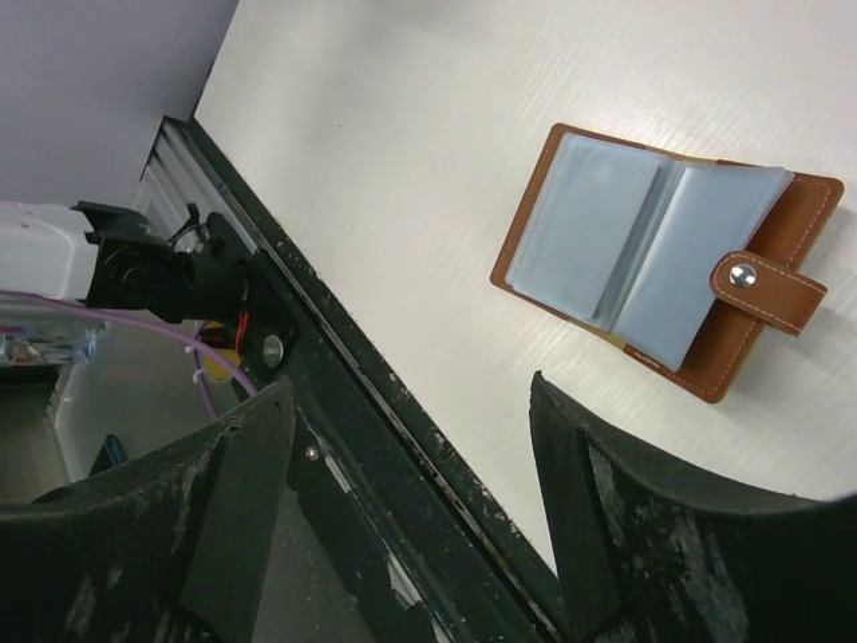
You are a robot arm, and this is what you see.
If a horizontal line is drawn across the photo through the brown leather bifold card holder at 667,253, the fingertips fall below it.
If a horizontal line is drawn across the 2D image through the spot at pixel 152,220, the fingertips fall below it.
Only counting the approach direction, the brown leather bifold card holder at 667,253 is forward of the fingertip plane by 11.0 cm.
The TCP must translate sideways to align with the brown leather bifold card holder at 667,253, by 12.2 cm to the right.
